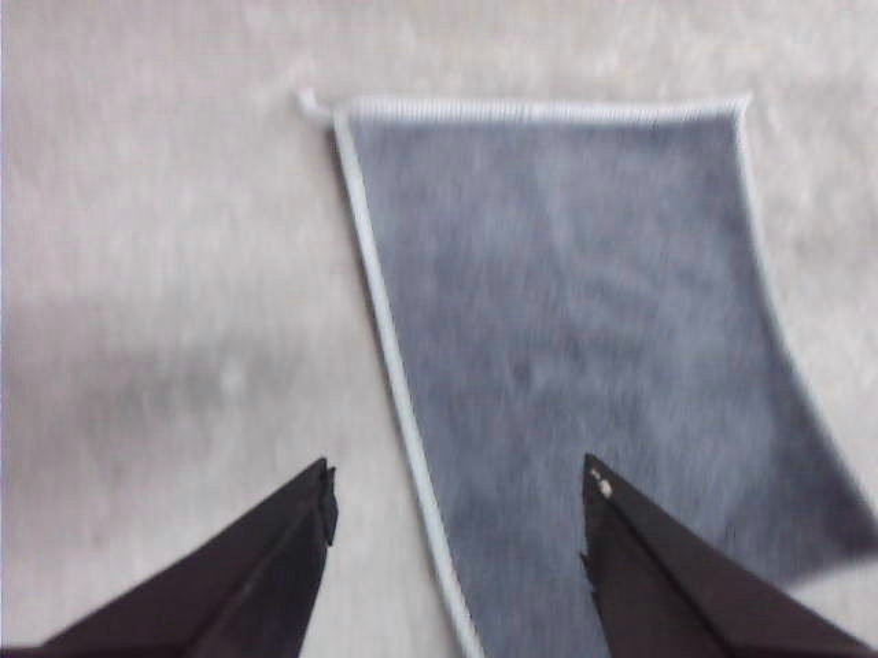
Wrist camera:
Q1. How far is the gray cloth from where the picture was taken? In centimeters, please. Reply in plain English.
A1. About 28.2 cm.

